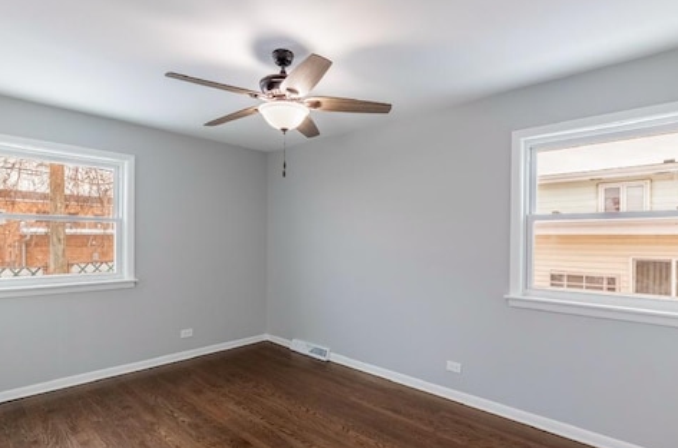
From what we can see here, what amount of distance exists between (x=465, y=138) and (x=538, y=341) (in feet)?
5.70

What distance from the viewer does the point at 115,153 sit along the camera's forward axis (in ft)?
13.5

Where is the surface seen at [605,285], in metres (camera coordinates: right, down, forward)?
(1.87, 0.43, 2.74)

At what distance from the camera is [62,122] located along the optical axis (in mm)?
3774

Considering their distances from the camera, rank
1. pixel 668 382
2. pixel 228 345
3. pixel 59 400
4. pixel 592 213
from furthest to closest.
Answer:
pixel 228 345
pixel 59 400
pixel 592 213
pixel 668 382

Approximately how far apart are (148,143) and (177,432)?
114 inches

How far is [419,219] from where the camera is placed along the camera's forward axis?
374cm

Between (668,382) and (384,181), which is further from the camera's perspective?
(384,181)

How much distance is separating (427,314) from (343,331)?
115 centimetres

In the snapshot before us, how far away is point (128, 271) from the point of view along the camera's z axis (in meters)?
4.20

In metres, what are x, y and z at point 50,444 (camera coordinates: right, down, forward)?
(-1.92, 1.48, 2.70)

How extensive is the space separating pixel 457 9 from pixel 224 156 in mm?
3530

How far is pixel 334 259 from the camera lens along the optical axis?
457 centimetres

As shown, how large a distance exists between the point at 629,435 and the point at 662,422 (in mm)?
219

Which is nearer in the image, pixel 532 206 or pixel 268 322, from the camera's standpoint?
pixel 532 206

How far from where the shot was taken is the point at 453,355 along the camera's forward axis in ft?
11.2

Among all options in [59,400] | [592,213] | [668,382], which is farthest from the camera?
[59,400]

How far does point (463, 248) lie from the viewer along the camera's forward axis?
3400 mm

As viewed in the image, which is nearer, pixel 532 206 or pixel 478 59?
pixel 478 59

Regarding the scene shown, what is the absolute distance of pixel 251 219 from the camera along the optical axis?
5.27 metres

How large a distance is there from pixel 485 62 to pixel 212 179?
3.35m

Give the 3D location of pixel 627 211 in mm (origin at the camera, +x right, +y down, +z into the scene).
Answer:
(1947, -85, 2647)

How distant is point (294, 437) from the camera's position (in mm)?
2785
